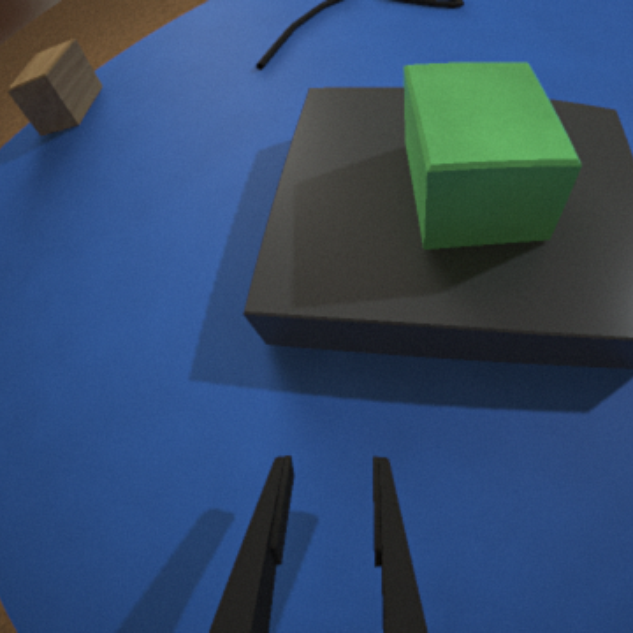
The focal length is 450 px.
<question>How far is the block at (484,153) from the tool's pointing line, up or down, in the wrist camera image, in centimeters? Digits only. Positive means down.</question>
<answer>-8.0</answer>
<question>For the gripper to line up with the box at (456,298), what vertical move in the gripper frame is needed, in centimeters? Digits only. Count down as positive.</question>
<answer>-3.4</answer>
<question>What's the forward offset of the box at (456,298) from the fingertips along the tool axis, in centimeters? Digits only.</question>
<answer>3.8</answer>
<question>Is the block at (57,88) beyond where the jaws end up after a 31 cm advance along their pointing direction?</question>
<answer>No</answer>
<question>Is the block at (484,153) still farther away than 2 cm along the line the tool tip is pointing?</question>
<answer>Yes</answer>
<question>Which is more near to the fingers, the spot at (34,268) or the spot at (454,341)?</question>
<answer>spot at (454,341)</answer>
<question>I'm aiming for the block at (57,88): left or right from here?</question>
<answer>left</answer>
